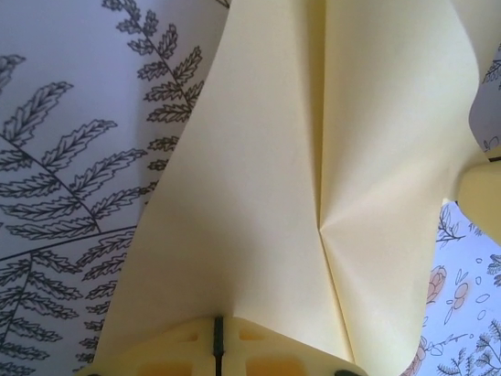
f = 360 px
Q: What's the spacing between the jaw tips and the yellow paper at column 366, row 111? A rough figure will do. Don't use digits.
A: Three inches
